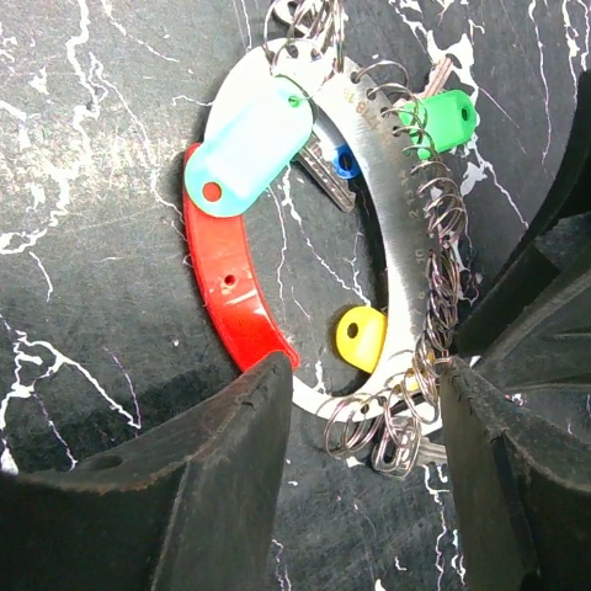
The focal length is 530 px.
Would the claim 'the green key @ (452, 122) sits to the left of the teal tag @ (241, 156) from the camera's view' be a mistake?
Yes.
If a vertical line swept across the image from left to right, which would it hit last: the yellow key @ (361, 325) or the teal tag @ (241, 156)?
The yellow key.
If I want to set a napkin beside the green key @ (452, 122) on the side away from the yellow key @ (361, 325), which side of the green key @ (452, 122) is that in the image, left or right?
Right.
